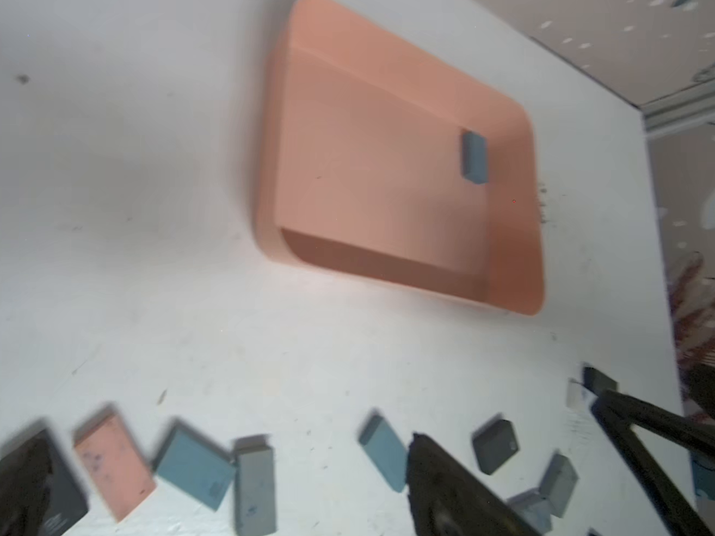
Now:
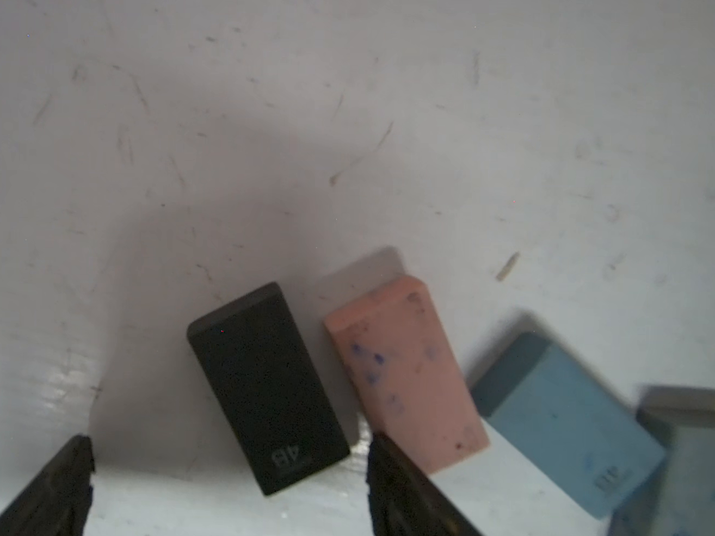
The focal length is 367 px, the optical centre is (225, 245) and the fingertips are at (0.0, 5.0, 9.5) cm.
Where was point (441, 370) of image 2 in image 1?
[128, 455]
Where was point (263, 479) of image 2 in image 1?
out of view
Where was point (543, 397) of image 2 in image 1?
[178, 455]
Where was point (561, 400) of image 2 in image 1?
[186, 454]
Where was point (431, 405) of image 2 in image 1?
[126, 474]
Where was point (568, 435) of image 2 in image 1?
[192, 472]
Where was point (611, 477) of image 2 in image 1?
[215, 488]
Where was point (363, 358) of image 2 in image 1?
[90, 459]
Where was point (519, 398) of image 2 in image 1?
[168, 458]
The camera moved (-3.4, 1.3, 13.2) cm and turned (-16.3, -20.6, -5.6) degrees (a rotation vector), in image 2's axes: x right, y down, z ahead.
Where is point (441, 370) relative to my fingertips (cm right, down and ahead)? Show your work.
Match in image 1: (128, 455)
Lens distortion: small
Corrected for the turn = (128, 455) rotated by (16.3, 20.6, 5.6) degrees = (253, 325)
Parallax in x = 253 - 441 = -188 px
Pixels from centre = 253 - 225 = 28 px
Depth = (focal length × move right - pixels from centre × move ahead) / parallax = (367 × (-3.4) - 28 × 13.2) / (-188) = (-1247.8 - 369.6) / (-188) = -1617.4 / (-188) = 8.6 cm
Right of the camera = (x - centre x) × depth / focal length = (441 - 225) × 8.6 / 367 = 5.1 cm
Down from the camera = (y - centre y) × depth / focal length = (370 - 245) × 8.6 / 367 = 2.9 cm
Offset = (right, down, depth) - fingertips = (5.1, 2.9, 8.6) - (0.0, 5.0, 9.5) = (5.1, -2.1, -0.9) cm
Between the fingers? no
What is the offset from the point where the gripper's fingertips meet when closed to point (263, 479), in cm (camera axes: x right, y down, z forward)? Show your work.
Match in image 1: out of view, so can't triangulate
Depth ≈ 9.0 cm
Right of the camera ≈ 0.9 cm
Down from the camera ≈ 5.4 cm
Offset = (right, down, depth) - fingertips = (0.9, 5.4, 9.0) - (0.0, 5.0, 9.5) = (0.9, 0.4, -0.5) cm
Between the fingers? yes
